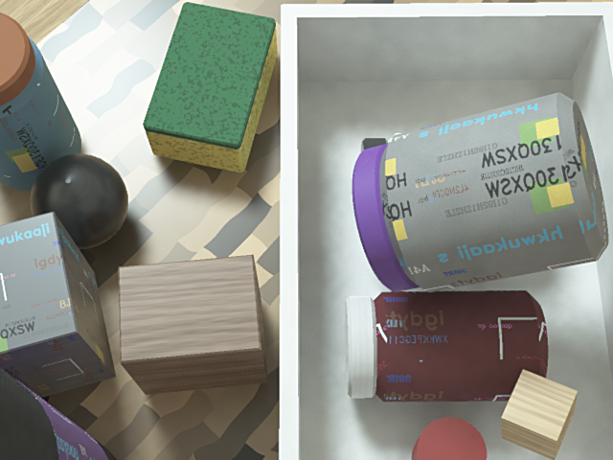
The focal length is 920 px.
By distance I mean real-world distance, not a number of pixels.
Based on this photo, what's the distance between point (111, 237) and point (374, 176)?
around 18.5 cm
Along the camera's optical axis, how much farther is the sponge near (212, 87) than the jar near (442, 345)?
around 8.7 cm
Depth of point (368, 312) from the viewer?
around 48.9 cm
